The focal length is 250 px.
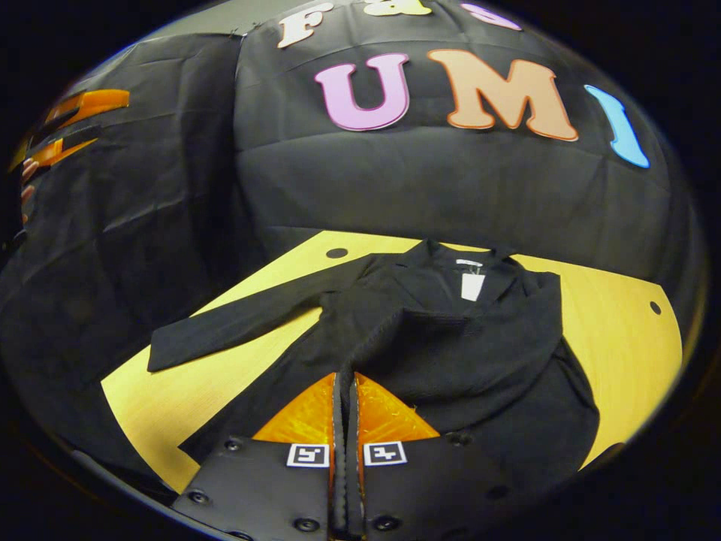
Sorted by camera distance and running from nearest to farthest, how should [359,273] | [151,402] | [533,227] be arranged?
[151,402], [359,273], [533,227]

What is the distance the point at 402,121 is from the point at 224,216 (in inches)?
31.71

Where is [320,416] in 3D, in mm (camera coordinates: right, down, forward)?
(-16, 69, 85)

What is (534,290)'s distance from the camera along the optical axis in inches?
13.00

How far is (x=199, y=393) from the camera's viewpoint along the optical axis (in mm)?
224

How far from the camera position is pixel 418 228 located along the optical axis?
28.15 inches

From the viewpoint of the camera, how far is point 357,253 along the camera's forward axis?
597mm

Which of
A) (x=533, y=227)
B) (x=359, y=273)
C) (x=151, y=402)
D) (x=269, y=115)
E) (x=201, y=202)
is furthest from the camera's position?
(x=201, y=202)

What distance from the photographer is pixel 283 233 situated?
3.076 ft

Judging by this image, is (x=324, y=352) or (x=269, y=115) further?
(x=269, y=115)

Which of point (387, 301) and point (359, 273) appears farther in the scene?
point (359, 273)

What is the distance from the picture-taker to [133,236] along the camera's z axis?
617 millimetres

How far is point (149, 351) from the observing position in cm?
28.2

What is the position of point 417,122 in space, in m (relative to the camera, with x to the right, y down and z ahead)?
(0.162, -0.449, 0.541)

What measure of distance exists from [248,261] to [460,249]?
0.907m

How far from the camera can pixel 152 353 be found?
10.75 inches

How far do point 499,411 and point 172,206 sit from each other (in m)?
1.138

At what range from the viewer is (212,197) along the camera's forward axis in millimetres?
851

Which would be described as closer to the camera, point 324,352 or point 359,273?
point 324,352

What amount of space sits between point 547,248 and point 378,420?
2.276 feet

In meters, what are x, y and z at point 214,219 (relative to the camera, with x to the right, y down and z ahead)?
(-0.603, -0.259, 0.894)

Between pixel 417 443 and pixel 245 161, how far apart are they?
3.308ft

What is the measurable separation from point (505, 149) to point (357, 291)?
0.540 metres
